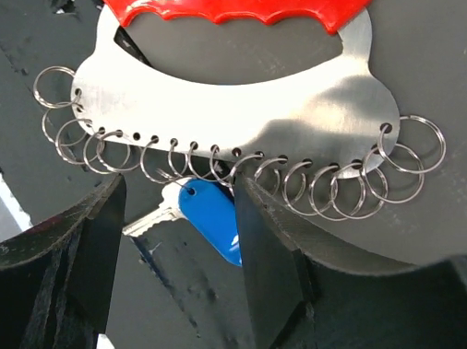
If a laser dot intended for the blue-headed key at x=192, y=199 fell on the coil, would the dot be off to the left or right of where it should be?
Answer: right
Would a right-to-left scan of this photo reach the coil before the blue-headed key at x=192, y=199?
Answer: yes
